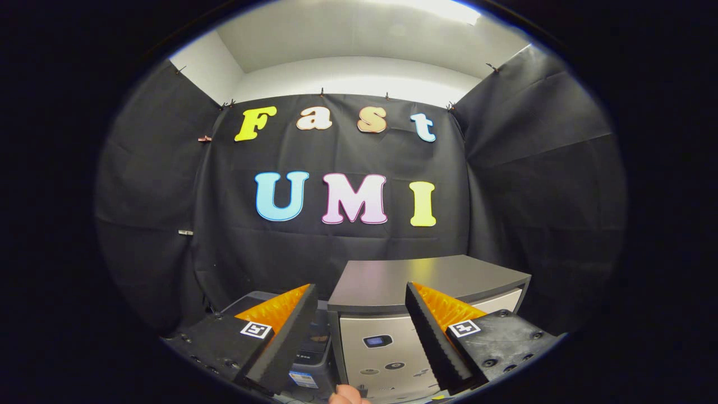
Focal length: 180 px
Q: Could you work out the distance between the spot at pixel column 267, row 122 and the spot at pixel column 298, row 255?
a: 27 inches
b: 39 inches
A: b
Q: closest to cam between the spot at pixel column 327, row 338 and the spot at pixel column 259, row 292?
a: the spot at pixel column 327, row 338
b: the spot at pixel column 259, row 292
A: a
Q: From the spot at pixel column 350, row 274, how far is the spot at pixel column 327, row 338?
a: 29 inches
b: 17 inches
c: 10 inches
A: c
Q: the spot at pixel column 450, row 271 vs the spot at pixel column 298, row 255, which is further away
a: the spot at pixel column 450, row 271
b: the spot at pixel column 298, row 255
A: b
